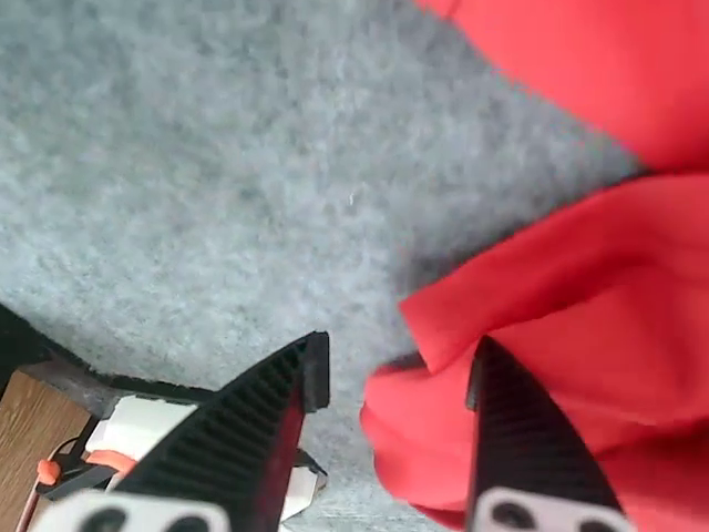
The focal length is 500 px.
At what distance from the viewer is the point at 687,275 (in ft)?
0.356

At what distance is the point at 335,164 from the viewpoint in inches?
4.62

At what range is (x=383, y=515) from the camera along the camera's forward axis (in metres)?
0.276

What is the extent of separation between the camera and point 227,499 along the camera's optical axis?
80 mm

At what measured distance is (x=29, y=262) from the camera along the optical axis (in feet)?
0.547

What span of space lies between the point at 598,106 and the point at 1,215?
0.166 m

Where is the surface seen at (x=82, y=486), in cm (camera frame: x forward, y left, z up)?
(23.6, 13.4, -10.4)

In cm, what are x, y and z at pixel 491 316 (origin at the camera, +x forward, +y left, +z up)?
(13.0, -3.3, -1.3)

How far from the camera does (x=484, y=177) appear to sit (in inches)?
4.44

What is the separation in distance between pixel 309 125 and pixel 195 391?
14.6cm

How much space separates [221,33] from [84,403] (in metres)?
0.199

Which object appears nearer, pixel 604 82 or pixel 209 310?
pixel 604 82

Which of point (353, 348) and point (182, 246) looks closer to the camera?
point (182, 246)

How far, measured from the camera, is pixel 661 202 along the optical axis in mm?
101

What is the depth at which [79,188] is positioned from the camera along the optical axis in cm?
13.8

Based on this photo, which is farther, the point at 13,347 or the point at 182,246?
the point at 13,347

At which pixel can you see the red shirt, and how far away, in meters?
(554,288), 0.121 meters

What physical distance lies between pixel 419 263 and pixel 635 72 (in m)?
0.066
